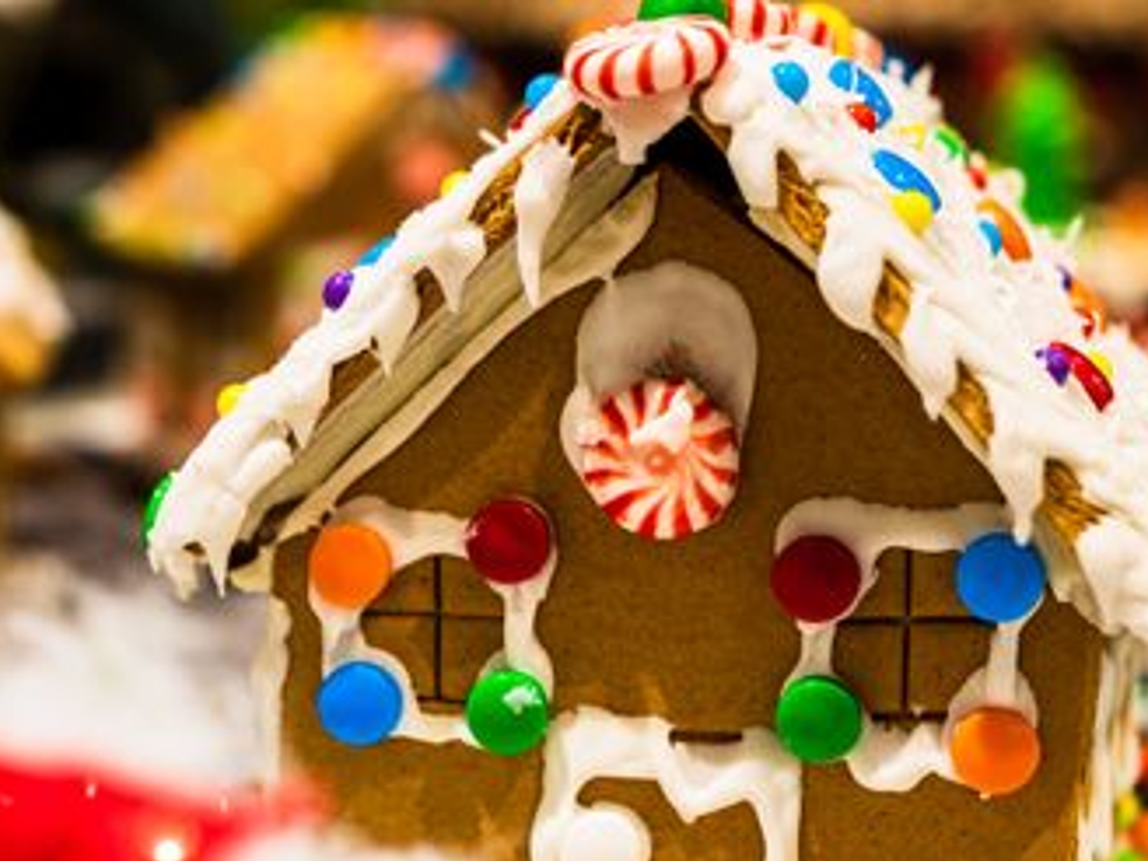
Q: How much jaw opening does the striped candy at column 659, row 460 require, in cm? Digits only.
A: 2.6
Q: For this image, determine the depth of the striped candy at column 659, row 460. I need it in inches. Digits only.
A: 23.2
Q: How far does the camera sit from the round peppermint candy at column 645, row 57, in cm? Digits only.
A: 55.5
